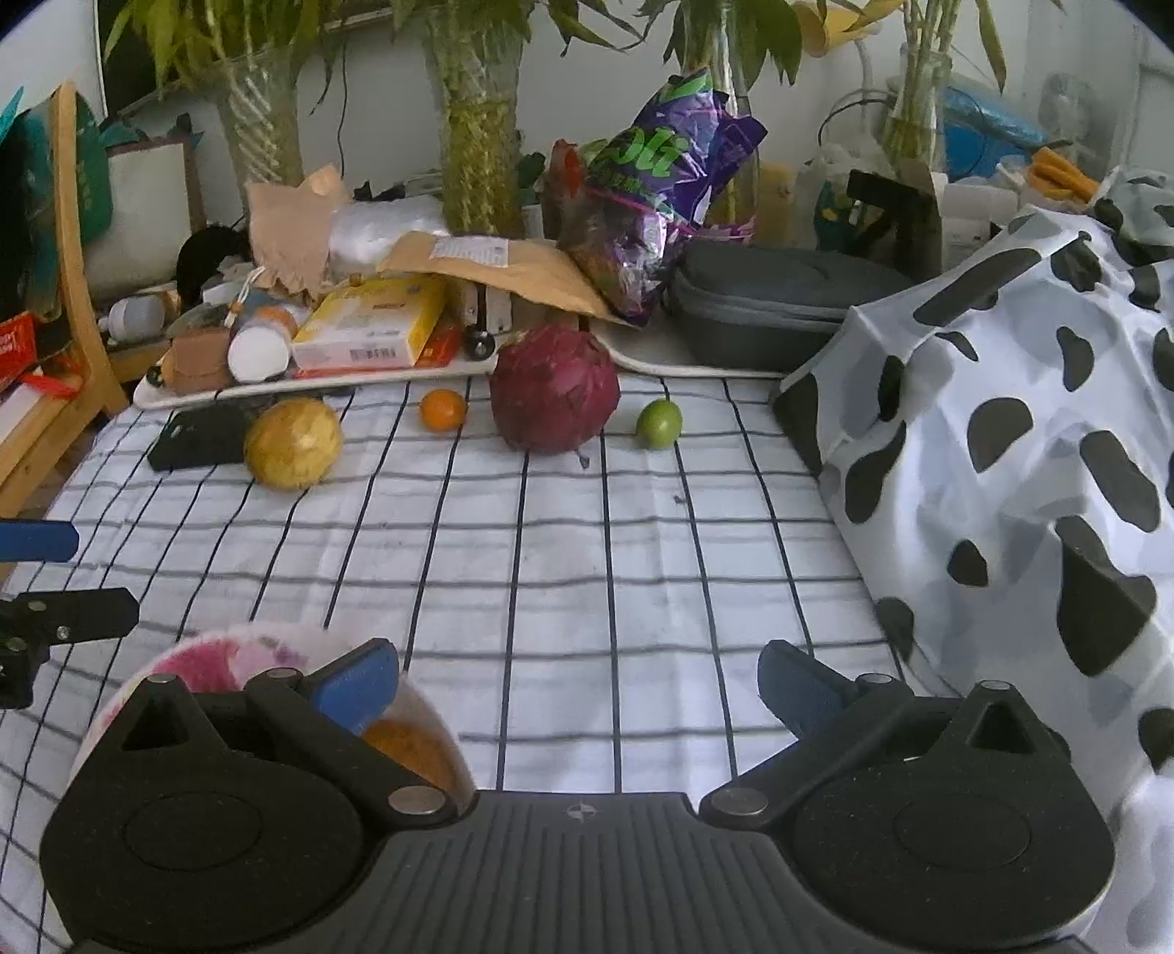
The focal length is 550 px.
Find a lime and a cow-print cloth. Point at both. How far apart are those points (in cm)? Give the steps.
Lime: at (658, 425), depth ≈ 32.3 cm
Cow-print cloth: at (984, 422), depth ≈ 23.7 cm
Gap across the image ≈ 17.3 cm
Depth gap = 32.3 - 23.7 = 8.6 cm
Total distance = √(gap across the image² + depth gap²) = √(17.3² + 8.6²) = 19.3 cm
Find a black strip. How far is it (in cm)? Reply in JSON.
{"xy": [507, 667], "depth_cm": 23.2}
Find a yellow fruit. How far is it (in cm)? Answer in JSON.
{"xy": [295, 442], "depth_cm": 28.5}
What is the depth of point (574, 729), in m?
0.210
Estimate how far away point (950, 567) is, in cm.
22.7
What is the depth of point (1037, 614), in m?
0.177
